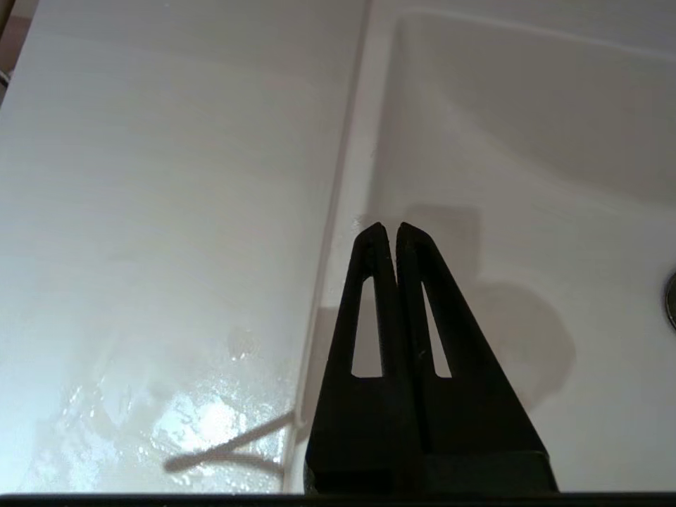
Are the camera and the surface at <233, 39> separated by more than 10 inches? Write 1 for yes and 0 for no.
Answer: 1
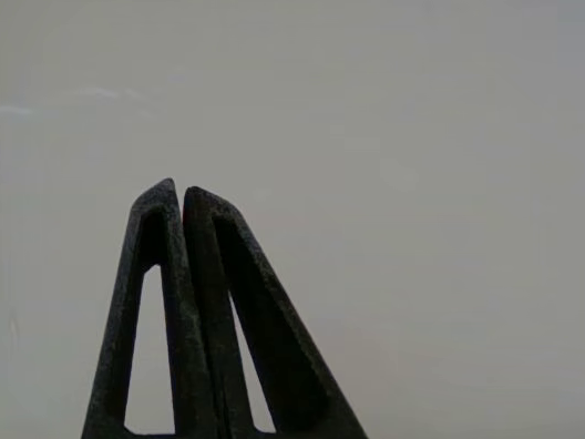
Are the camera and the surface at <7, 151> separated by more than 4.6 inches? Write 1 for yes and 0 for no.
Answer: 1
